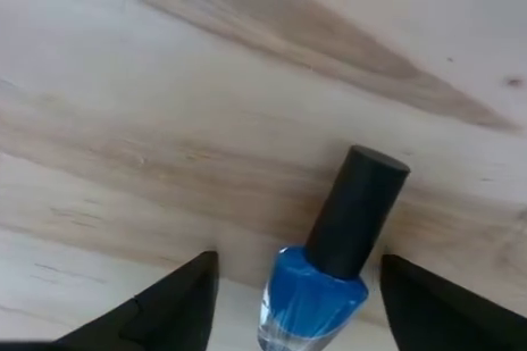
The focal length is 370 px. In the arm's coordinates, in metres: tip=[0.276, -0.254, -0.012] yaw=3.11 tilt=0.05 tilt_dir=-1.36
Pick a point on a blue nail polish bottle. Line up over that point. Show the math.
Blue nail polish bottle: at (312, 298)
Spot straight below the gripper: (299, 268)
Offset right in the image ~ 0.003 m
Offset up in the image ~ 0.000 m
Image right, in the arm's axes = (cos(yaw), sin(yaw)) = (cos(3.11), sin(3.11)) = (-1.000, 0.032)
Image up, in the arm's axes = (-sin(yaw), cos(yaw)) = (-0.032, -1.000)
Move = offset right * image right + offset up * image up = 0.003 * (-1.000, 0.032) + 0.000 * (-0.032, -1.000) = (-0.003, 0.000) m
Goal = tip + move = (0.276, -0.254) + (-0.003, 0.000) = (0.273, -0.254) m
Length of the move = sqrt((-0.003)**2 + 0.000**2) = 0.003 m
Already lined up (within 0.02 m)? 0.003 < 0.02, so yes
